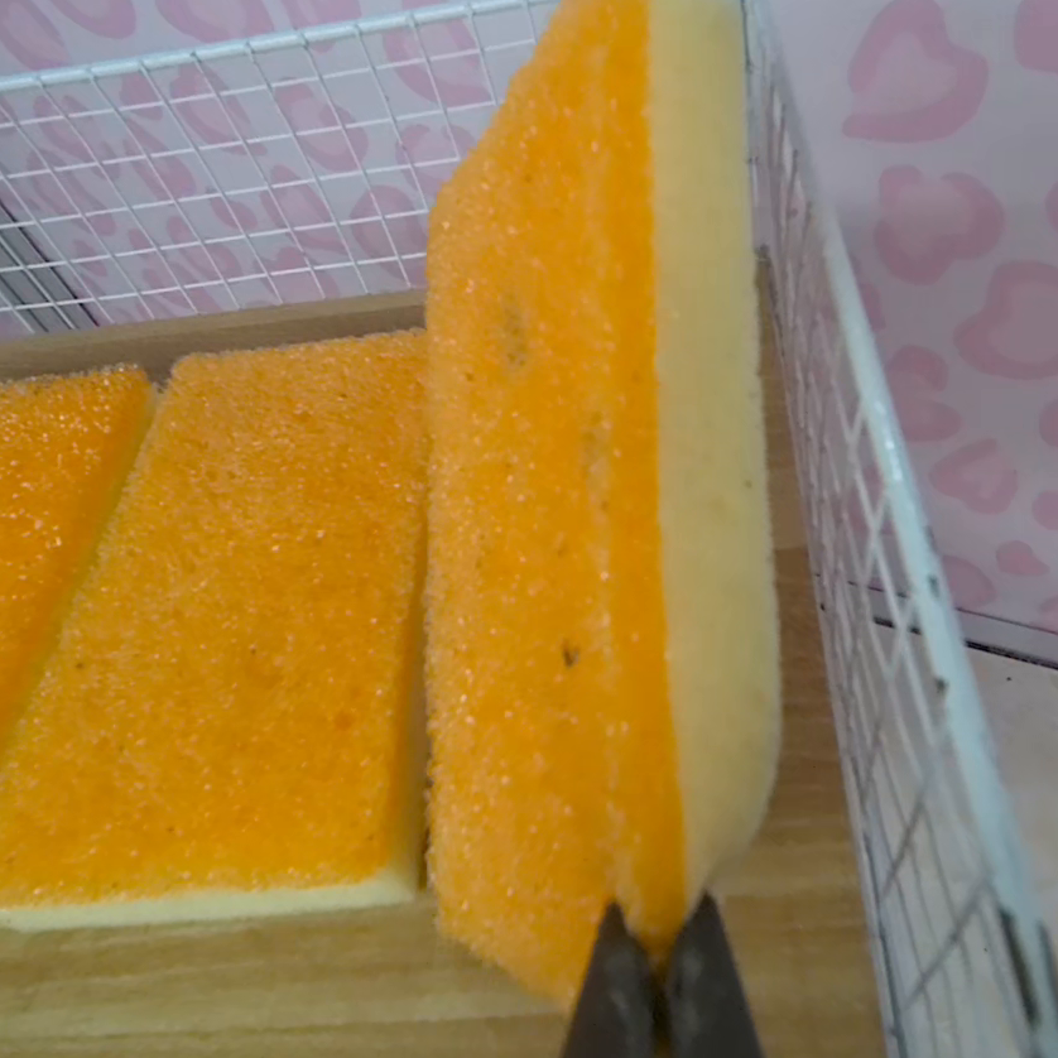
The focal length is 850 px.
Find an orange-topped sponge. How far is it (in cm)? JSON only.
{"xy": [208, 783], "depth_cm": 14.0}
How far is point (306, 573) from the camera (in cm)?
16.1
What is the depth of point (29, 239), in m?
0.710
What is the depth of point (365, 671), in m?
0.147
